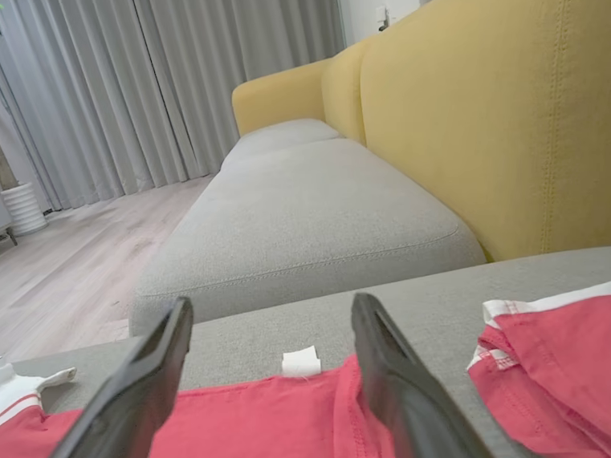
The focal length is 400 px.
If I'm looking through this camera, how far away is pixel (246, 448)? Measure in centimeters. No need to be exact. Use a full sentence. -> The camera is separated from pixel (246, 448) by 21 cm.
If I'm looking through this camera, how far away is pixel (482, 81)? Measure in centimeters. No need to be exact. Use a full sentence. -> The camera is separated from pixel (482, 81) by 59 cm.
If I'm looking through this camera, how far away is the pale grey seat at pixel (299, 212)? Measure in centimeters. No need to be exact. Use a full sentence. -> The camera is separated from the pale grey seat at pixel (299, 212) by 71 cm.
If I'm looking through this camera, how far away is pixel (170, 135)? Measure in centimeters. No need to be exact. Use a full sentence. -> The camera is separated from pixel (170, 135) by 357 cm.
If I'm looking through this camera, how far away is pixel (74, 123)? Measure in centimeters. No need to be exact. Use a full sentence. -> The camera is separated from pixel (74, 123) by 347 cm.
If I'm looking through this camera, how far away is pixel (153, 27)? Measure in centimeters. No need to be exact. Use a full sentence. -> The camera is separated from pixel (153, 27) by 331 cm.
